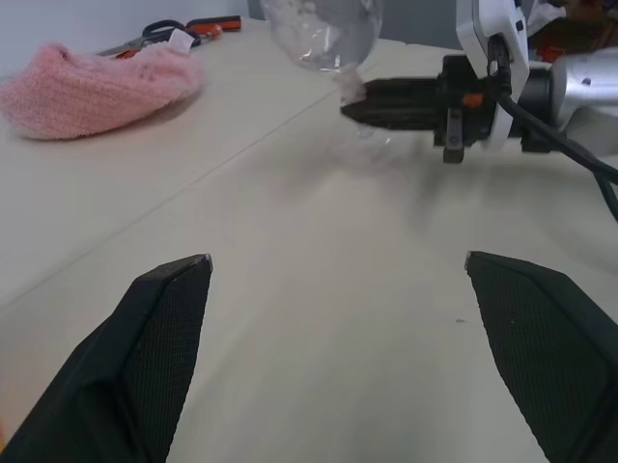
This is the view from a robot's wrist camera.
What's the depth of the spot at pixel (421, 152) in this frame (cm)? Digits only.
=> 35
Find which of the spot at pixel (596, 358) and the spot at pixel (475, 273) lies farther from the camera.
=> spot at pixel (475, 273)
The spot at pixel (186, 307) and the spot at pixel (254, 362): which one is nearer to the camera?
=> spot at pixel (186, 307)
